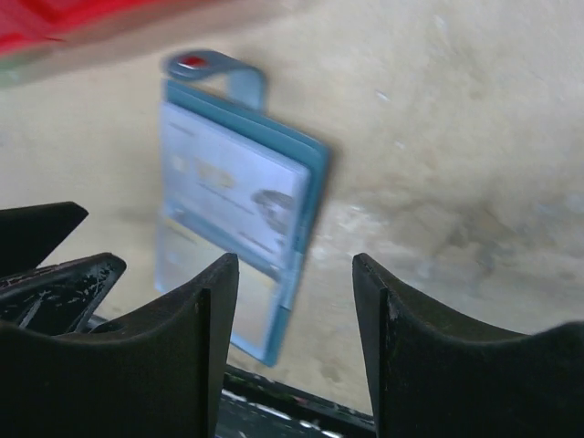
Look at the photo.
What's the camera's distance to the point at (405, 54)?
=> 0.129 m
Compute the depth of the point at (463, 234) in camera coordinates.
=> 0.143 m
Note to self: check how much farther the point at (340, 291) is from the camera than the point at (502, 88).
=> 0.068 m
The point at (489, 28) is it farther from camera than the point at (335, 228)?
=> no
